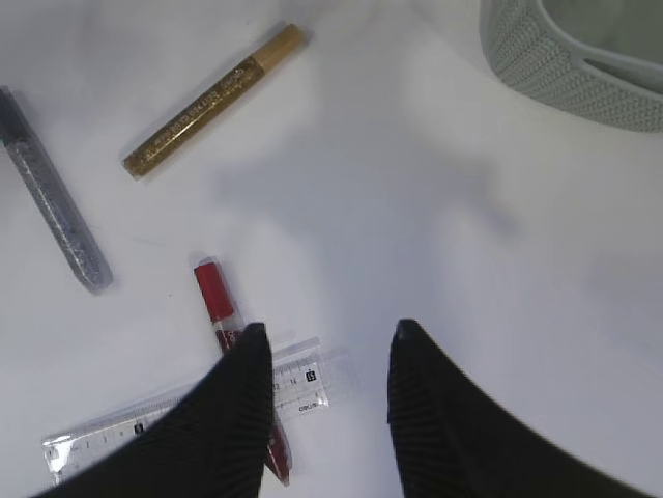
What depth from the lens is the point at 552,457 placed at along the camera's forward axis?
68 millimetres

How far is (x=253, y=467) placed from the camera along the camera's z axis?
9.5cm

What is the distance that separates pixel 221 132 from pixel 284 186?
0.165ft

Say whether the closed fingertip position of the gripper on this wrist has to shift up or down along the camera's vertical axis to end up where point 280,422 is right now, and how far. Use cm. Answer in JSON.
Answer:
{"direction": "down", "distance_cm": 8.6}

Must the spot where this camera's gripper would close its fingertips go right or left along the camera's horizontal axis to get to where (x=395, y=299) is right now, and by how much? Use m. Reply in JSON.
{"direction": "right", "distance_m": 0.038}

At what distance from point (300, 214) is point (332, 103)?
7.1cm

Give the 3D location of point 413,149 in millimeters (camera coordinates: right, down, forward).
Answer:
(49, -49, 313)

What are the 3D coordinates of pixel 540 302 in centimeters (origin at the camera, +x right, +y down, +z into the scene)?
(12.5, 4.4, 31.0)

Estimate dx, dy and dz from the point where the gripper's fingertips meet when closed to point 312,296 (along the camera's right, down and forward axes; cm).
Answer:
(-1.2, 1.4, 18.2)

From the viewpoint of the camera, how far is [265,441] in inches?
4.22

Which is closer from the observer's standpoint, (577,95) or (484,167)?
(577,95)

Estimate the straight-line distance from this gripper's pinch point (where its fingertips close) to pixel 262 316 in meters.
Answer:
0.186

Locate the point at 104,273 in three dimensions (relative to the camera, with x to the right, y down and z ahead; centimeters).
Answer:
(-13.4, 2.5, 29.8)

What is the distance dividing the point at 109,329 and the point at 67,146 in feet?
0.361

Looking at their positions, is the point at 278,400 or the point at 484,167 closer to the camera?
the point at 278,400

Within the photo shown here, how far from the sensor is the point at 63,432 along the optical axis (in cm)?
29.0

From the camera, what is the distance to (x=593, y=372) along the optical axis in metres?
0.308

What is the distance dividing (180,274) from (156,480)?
248 mm

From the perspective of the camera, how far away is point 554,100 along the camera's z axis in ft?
0.984

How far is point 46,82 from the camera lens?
0.305 m

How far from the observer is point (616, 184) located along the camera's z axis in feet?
1.043

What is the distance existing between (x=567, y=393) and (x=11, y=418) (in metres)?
0.322

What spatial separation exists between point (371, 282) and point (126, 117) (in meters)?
0.176

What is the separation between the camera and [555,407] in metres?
0.306

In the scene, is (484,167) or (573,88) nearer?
(573,88)
